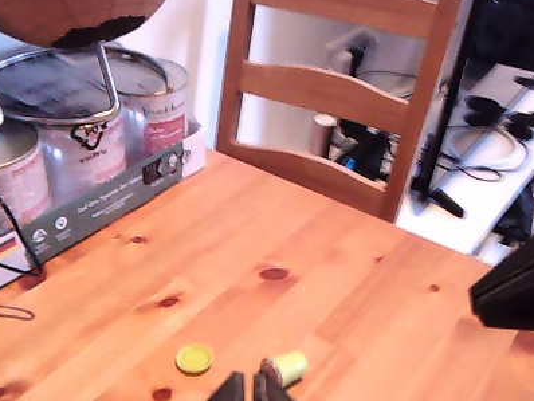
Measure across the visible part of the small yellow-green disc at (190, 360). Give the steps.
True size ≈ 3.0 cm
Endpoints: (176, 360), (212, 360)
Size in pixels = 212 − 176 = 36 px
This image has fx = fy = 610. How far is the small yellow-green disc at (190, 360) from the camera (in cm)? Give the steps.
Distance = focal length × true size ÷ size in pixels = 610 × 3.0 ÷ 36 = 50.8 cm
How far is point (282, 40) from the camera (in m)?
1.191
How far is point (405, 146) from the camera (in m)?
0.912
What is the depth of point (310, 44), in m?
1.298
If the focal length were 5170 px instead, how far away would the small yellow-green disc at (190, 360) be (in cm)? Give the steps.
Distance = focal length × true size ÷ size in pixels = 5170 × 3.0 ÷ 36 = 430.8 cm
